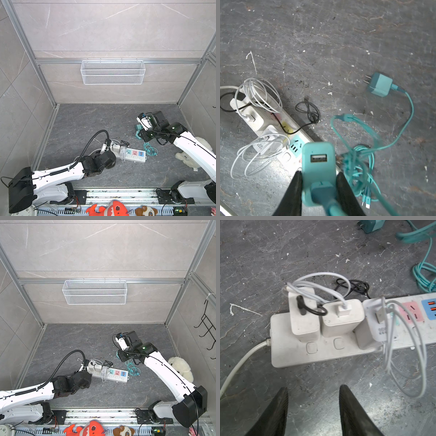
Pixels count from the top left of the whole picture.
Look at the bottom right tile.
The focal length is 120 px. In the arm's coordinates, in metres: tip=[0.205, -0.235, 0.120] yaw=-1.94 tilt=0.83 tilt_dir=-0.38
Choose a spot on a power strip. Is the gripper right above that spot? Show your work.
Power strip: pixel (328, 353)
Going straight down, the gripper lands at: (312, 384)
Gap right in the image ≈ 0.023 m
Gap up in the image ≈ 0.041 m
Image right, in the arm's axes = (cos(yaw), sin(yaw)) = (cos(-1.94), sin(-1.94)) = (-0.361, -0.933)
Image up, in the arm's axes = (-sin(yaw), cos(yaw)) = (0.933, -0.361)
Move = gap right × image right + gap up × image up = 0.023 × (-0.361, -0.933) + 0.041 × (0.933, -0.361) = (0.030, -0.036) m
New position = tip + move = (0.205, -0.235) + (0.030, -0.036) = (0.235, -0.271) m
Length of the move = √(0.030² + (-0.036)²) = 0.047 m
Lined up (within 0.02 m)? 0.047 ≥ 0.02, so no
